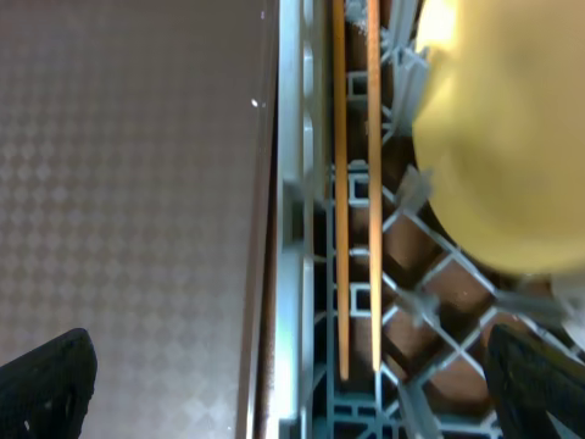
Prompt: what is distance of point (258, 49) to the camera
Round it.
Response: About 0.28 meters.

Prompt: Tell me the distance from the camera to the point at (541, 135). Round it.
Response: Approximately 0.16 meters.

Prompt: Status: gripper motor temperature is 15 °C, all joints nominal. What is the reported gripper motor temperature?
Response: 15 °C

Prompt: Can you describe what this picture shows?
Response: A close-up view shows a grey lattice rack holding two thin orange-brown sticks and a rounded yellow object, beside a brownish patterned flat surface, with dark gripper fingers at the lower corners.

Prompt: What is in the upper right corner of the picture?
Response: It is a smooth, rounded yellow object, possibly a bowl or cup.

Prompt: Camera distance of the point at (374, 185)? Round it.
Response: Roughly 0.24 meters.

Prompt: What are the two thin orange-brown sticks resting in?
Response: They are resting in a grey plastic rack with a lattice of openings.

